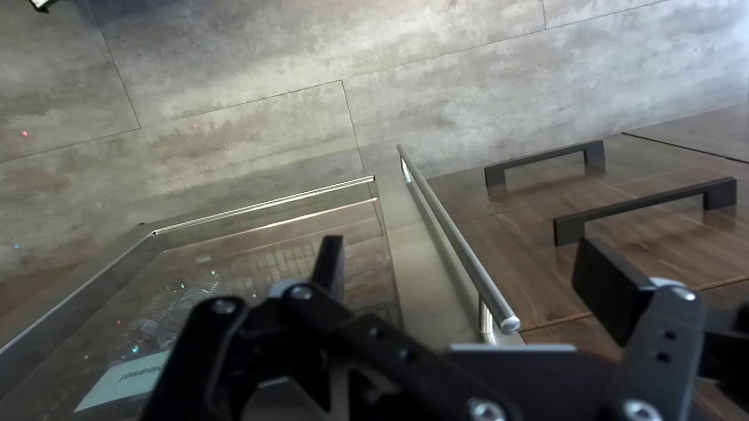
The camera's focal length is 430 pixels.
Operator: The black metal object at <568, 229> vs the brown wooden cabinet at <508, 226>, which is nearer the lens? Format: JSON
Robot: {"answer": "black metal object"}
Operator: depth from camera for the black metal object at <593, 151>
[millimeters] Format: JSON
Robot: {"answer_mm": 788}
